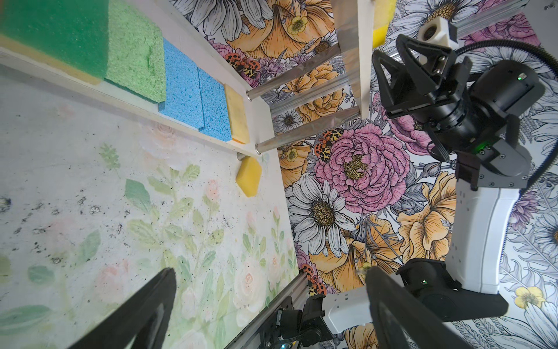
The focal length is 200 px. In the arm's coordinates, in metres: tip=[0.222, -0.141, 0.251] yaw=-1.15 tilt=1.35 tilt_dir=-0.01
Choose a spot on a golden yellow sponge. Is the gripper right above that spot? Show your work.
Golden yellow sponge: pixel (235, 101)
Going straight down, the gripper lands at: (42, 302)
Gap right in the image ~ 0.118 m
Gap up in the image ~ 0.368 m
Image right, in the arm's axes = (cos(yaw), sin(yaw)) = (cos(-1.15), sin(-1.15)) = (0.408, -0.913)
Image up, in the arm's axes = (-sin(yaw), cos(yaw)) = (0.913, 0.408)
Move = gap right * image right + gap up * image up = 0.118 * (0.408, -0.913) + 0.368 * (0.913, 0.408) = (0.384, 0.042) m
Goal = tip + move = (0.222, -0.141) + (0.384, 0.042) = (0.606, -0.099) m
Length of the move = sqrt(0.384**2 + 0.042**2) = 0.386 m
Lined up (within 0.02 m)? 0.386 >= 0.02, so no
